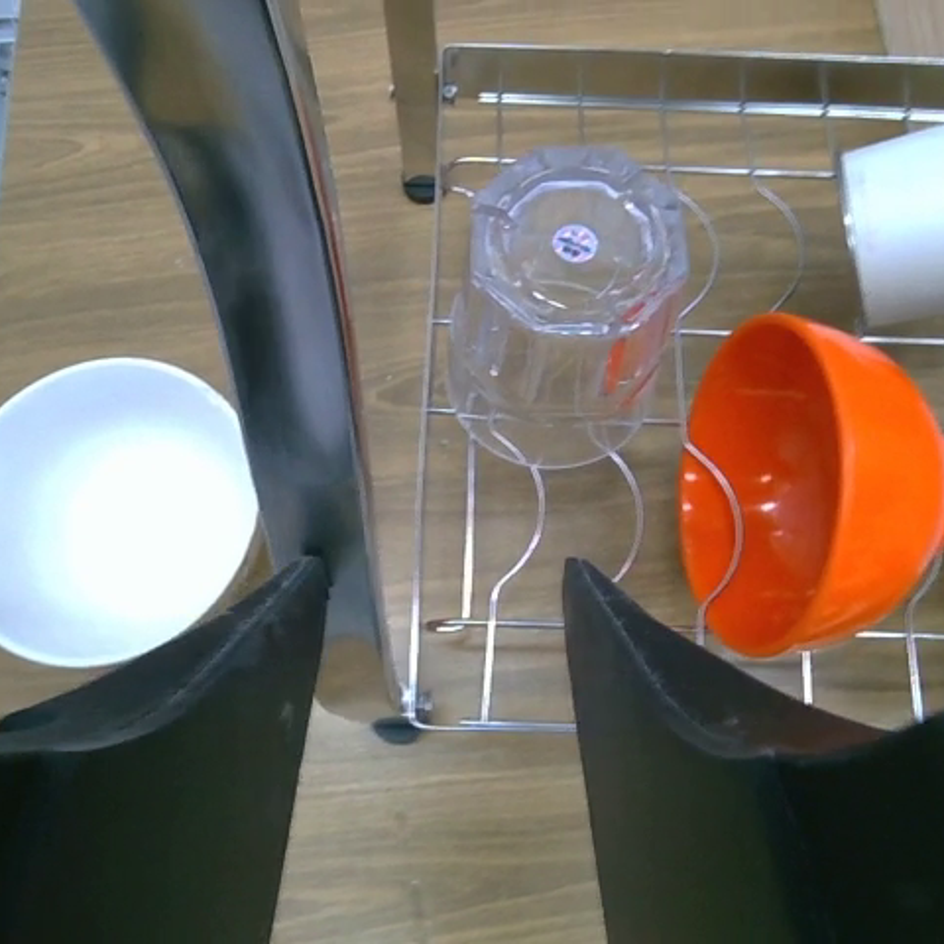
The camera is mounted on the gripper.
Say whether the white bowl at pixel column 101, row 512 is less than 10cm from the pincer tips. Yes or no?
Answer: No.
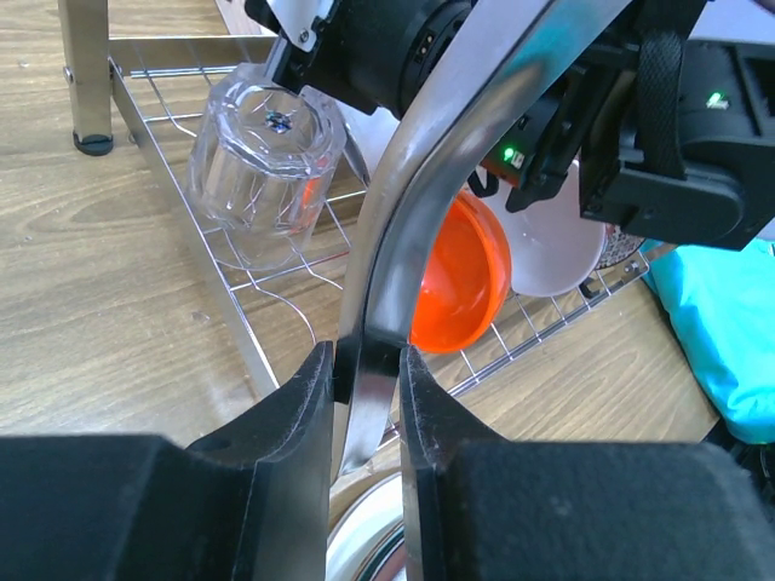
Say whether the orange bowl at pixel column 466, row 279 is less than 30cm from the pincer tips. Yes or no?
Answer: Yes.
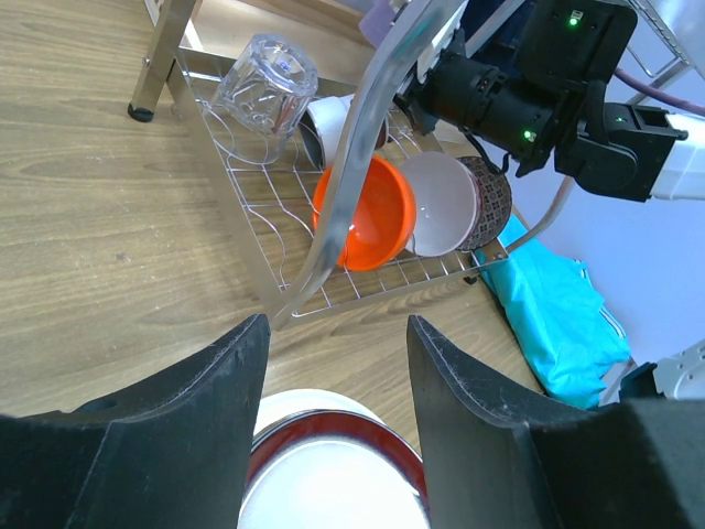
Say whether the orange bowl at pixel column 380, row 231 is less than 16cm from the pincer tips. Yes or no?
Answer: No.
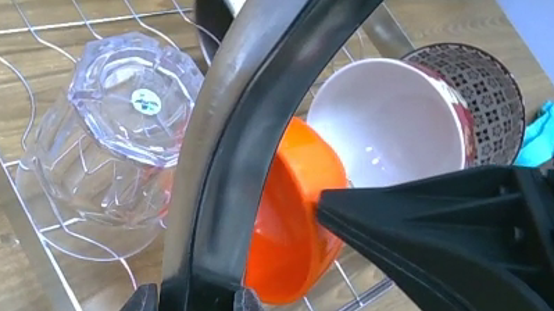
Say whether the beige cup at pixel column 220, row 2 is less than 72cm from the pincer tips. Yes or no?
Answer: Yes.
